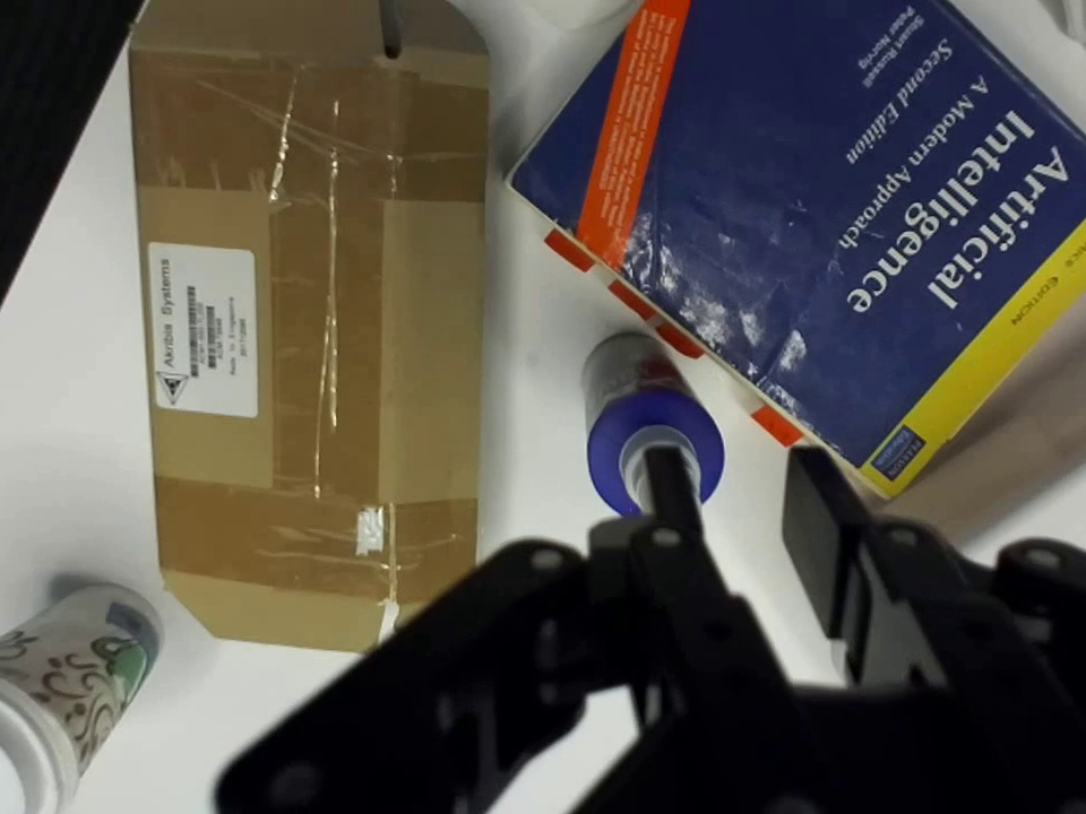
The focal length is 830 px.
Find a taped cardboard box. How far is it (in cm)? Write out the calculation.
Pixel: (316, 338)
Opposite edges: (144, 326), (482, 326)
Size in pixels = 482 − 144 = 338 px
True size ≈ 15.1 cm
Distance = focal length × true size ÷ size in pixels = 830 × 15.1 ÷ 338 = 37.1 cm
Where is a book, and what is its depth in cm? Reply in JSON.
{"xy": [815, 192], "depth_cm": 37.9}
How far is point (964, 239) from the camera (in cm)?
38.7
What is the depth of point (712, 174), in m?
0.374
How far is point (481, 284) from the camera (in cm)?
36.7
